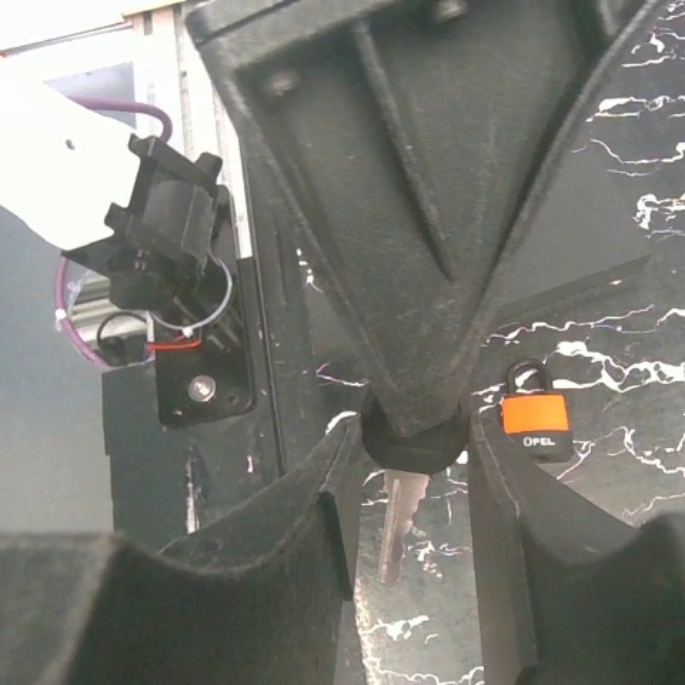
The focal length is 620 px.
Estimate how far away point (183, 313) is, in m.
0.43
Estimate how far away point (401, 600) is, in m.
0.40
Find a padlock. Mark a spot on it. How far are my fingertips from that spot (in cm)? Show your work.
Where the fingertips would meet: pixel (418, 428), depth ≈ 14.9 cm
Padlock: pixel (533, 413), depth ≈ 41.1 cm
Ahead = object depth − fingertip depth = 41.1 − 14.9 = 26.2 cm
Right of the fingertips ≈ 7.2 cm
Down from the fingertips ≈ 2.4 cm
Straight-line distance = √(ahead² + right² + down²) = √(26.2² + 7.2² + 2.4²) = 27.3 cm
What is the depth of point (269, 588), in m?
0.05
